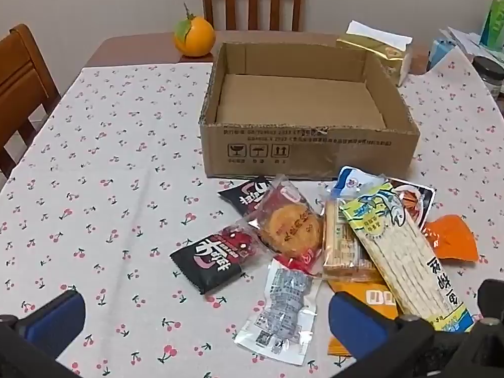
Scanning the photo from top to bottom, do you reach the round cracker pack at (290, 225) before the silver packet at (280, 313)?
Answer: Yes.
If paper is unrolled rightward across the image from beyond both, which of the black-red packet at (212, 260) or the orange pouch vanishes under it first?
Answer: The black-red packet.
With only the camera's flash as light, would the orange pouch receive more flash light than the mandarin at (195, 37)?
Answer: Yes.
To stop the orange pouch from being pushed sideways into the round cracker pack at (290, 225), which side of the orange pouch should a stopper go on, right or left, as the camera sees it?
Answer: Left.
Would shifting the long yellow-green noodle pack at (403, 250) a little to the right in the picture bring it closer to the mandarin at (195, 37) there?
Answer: No.
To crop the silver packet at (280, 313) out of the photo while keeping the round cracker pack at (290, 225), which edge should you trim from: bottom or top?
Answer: Bottom.
